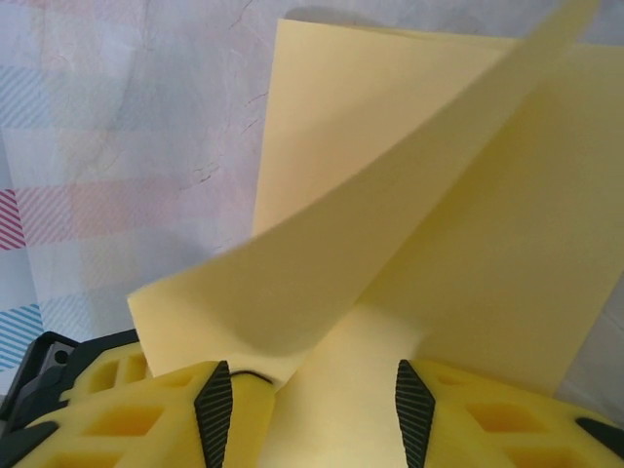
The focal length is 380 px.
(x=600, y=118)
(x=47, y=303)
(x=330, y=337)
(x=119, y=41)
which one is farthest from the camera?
(x=47, y=303)

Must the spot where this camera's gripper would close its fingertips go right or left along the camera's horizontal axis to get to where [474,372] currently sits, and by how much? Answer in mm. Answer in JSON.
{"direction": "right", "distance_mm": 35}

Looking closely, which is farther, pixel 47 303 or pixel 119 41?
pixel 47 303

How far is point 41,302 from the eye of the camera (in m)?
0.520

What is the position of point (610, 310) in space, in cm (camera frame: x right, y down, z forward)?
(5.1, 1.3, 6.3)

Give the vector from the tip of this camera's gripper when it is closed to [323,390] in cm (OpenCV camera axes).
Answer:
(0.4, 1.4, 2.8)

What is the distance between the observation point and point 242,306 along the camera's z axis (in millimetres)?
92

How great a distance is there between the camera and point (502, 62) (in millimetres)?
67

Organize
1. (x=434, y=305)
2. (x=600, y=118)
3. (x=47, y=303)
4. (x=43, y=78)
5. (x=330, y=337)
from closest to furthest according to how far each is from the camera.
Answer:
(x=600, y=118) → (x=434, y=305) → (x=330, y=337) → (x=43, y=78) → (x=47, y=303)

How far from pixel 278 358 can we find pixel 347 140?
6.2cm

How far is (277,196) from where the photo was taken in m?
0.120

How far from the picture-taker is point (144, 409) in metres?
0.070

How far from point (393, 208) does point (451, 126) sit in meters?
0.020

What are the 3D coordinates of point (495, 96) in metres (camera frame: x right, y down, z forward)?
(0.034, -0.025, 0.068)

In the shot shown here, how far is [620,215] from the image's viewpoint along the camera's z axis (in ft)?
0.197

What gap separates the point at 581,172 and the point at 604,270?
0.055ft

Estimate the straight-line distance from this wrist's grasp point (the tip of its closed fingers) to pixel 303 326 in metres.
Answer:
0.013

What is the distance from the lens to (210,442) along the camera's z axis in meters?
0.078

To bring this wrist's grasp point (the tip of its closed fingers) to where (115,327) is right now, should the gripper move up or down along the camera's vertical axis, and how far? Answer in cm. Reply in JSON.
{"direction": "down", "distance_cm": 3.2}

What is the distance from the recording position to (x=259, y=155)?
0.122m

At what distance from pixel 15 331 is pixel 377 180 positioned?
65.3 centimetres

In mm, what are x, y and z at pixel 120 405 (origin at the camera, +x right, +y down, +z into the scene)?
(-34, 31, 69)

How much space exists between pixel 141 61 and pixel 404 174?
14.8 centimetres

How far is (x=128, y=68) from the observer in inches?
7.22

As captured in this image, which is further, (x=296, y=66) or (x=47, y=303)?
(x=47, y=303)

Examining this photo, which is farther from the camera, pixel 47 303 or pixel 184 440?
pixel 47 303
